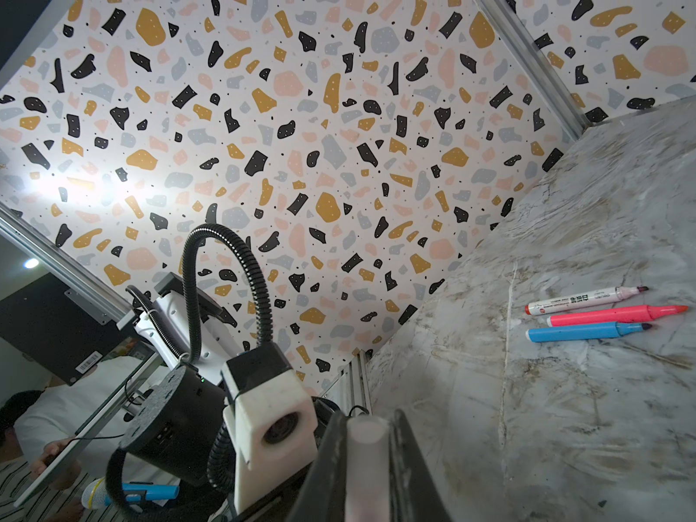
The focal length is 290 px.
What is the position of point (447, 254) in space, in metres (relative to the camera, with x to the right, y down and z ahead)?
(0.250, -0.015, 0.715)

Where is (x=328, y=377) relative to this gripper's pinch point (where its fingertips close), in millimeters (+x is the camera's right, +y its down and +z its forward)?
(-53, 235, 676)

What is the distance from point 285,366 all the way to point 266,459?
0.039 meters

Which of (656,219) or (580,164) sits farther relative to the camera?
(580,164)

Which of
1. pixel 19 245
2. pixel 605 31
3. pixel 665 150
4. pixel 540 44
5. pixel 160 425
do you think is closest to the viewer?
pixel 160 425

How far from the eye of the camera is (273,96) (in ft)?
2.170

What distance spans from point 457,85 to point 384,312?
531 mm

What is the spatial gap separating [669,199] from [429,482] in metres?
0.479

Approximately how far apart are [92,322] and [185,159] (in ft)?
1.550

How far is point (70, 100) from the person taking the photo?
25.95 inches

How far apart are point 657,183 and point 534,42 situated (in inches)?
16.50

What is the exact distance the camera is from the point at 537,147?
2.198ft

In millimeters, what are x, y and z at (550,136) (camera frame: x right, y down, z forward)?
(486, -279, 665)

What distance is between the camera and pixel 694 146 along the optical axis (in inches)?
14.01

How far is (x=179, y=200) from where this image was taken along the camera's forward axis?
69.3 cm

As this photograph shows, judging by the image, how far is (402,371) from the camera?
21.49 inches

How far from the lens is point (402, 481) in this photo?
0.065 m

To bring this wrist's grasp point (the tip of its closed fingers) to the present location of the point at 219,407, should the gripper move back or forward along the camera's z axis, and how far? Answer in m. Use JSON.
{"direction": "forward", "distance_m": 0.132}

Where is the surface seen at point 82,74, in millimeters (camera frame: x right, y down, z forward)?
(-553, -368, 652)

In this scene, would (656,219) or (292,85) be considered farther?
(292,85)

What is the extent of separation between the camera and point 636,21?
1.427ft

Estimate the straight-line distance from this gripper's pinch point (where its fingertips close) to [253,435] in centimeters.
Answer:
6.3

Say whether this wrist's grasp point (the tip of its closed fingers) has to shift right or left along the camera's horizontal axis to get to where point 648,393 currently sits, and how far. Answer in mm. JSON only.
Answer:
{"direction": "right", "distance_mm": 250}

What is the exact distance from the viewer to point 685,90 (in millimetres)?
446

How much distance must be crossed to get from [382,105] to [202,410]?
64.4cm

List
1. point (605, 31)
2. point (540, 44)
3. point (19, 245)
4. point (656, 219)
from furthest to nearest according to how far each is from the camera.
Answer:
point (19, 245), point (540, 44), point (605, 31), point (656, 219)

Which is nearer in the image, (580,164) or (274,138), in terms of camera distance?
(580,164)
